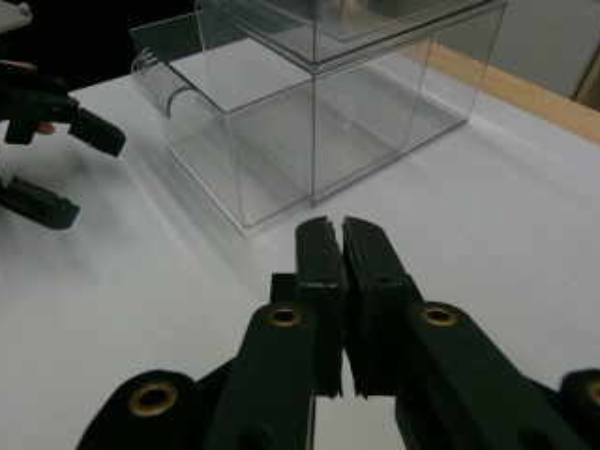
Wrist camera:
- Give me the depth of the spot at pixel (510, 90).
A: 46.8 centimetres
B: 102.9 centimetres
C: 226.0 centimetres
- A
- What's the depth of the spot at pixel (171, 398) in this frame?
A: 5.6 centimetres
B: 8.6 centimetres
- A
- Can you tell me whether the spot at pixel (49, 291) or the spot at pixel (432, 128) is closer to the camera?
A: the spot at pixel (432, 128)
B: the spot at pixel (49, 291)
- B
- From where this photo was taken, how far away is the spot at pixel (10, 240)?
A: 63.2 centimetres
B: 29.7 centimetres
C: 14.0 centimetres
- B
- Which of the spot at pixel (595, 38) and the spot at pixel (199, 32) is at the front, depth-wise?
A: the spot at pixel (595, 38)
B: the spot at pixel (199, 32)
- B
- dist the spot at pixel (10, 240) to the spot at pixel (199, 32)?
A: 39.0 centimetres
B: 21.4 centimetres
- B
